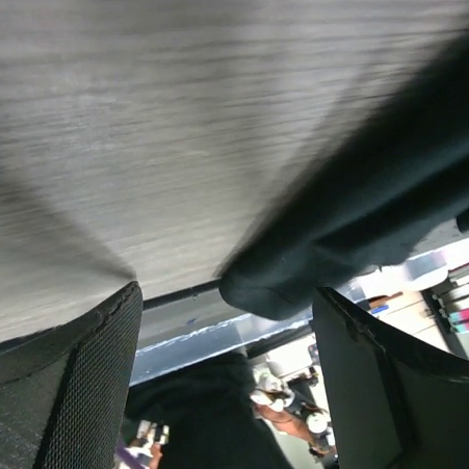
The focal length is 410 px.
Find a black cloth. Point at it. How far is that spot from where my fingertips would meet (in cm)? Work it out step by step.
Where the fingertips would meet: at (229, 289), depth ≈ 14.9 cm
Black cloth: at (220, 447), depth ≈ 91.6 cm
Forward = object depth - fingertip depth = 91.6 - 14.9 = 76.7 cm
Right of the fingertips ≈ -3.8 cm
Down from the fingertips ≈ 45.2 cm
Distance = √(forward² + right² + down²) = √(76.7² + (-3.8)² + 45.2²) = 89.1 cm
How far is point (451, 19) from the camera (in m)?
0.072
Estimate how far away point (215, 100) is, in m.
0.069
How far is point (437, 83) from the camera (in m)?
0.093
